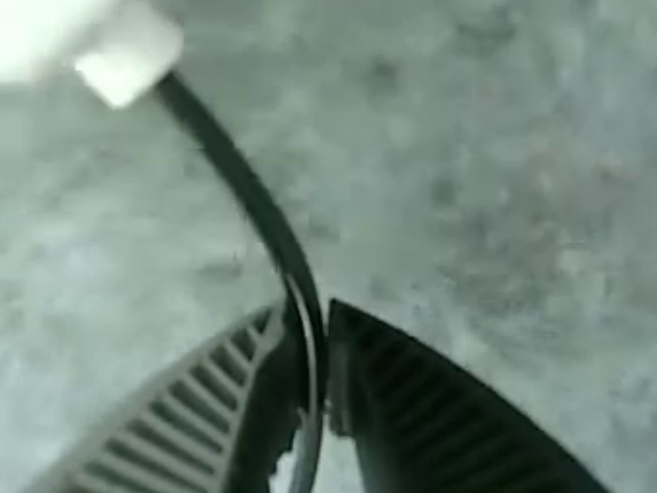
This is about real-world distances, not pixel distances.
Measured point to point, point (317, 49) and point (165, 409) are 5.1 centimetres apart.
Of point (272, 63) and point (71, 398), the one sitting further away is point (71, 398).
Point (364, 8) has a depth from the camera of 11.6 centimetres.
From the viewpoint of this photo, point (165, 409) is 10.5 centimetres away.
